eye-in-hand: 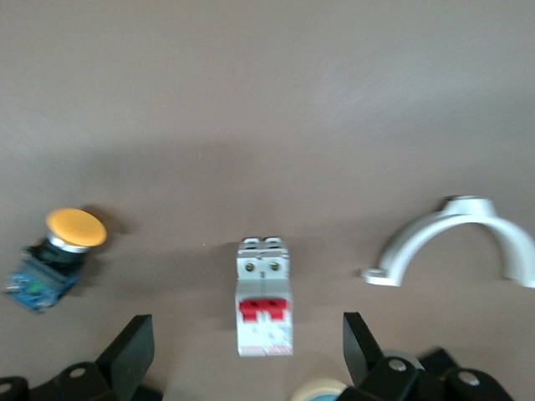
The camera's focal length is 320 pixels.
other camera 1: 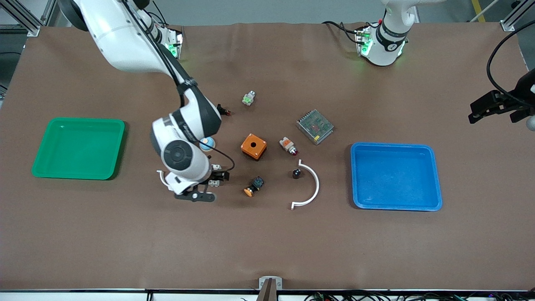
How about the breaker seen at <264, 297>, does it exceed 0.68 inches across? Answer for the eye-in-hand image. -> yes
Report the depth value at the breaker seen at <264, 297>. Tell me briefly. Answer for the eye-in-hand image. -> From the lens, the breaker seen at <264, 297> is about 8.2 inches away.
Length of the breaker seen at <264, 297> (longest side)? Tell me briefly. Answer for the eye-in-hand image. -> Judging from the image, the breaker seen at <264, 297> is about 3.4 inches long.
